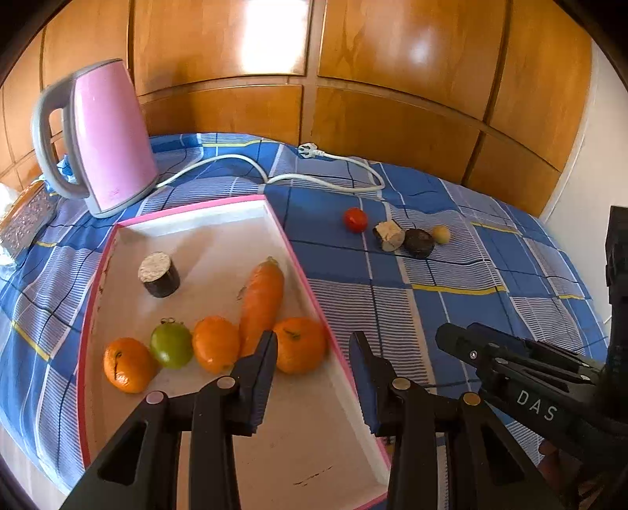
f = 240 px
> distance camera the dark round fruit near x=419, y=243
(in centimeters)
25.7
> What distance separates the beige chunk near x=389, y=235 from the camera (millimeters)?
253
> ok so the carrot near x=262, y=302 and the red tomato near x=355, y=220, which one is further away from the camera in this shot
red tomato
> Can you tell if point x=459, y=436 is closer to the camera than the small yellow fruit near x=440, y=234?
yes
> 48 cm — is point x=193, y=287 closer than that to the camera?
yes
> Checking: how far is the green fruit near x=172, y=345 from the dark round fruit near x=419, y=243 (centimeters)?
26.1
